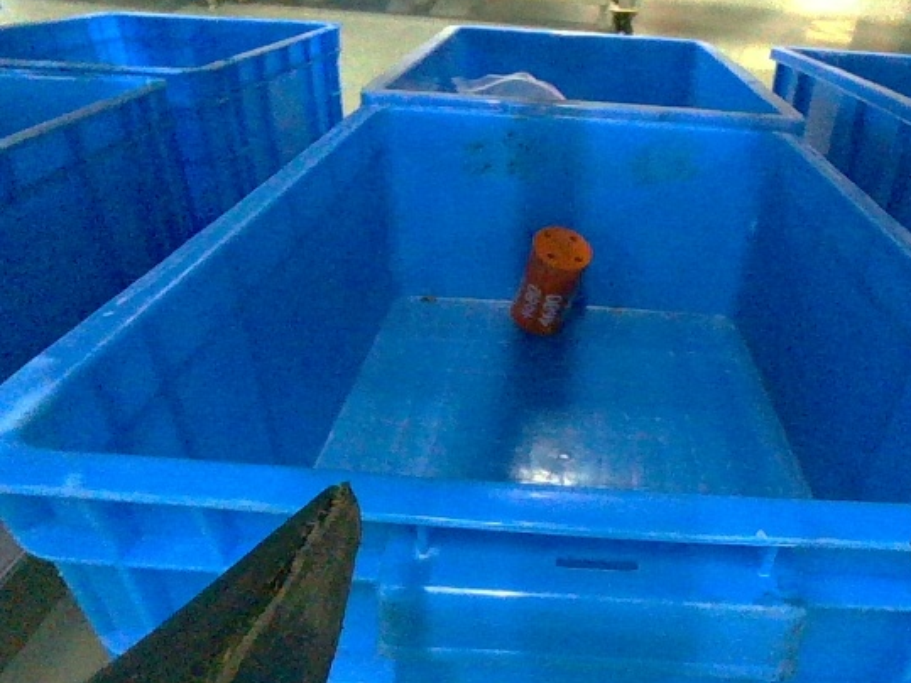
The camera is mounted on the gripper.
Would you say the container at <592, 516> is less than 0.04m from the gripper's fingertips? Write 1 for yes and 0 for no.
0
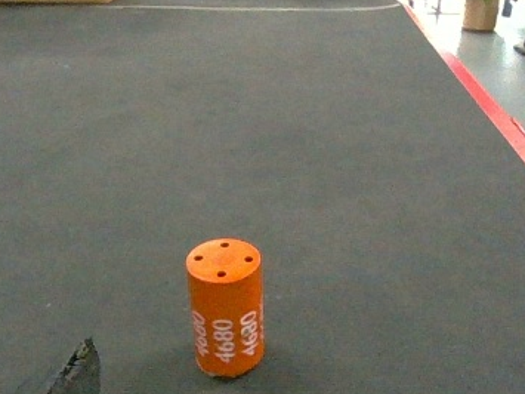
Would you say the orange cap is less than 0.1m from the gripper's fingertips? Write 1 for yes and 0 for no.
0
